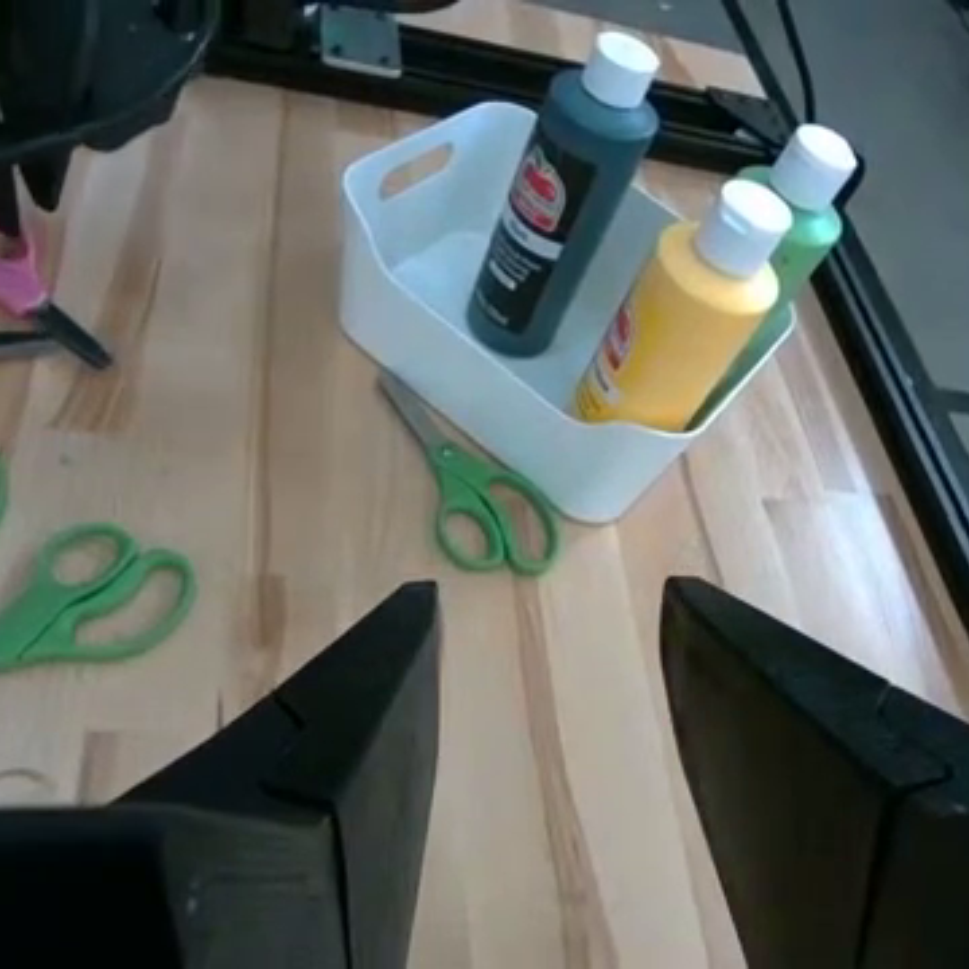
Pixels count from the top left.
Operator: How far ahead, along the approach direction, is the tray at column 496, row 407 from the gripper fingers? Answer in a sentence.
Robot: The axial distance from the jaws to the tray at column 496, row 407 is 0.286 m.
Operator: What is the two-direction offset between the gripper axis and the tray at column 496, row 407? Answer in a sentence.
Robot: It's 0.004 m left and 0.050 m down in the gripper's frame.
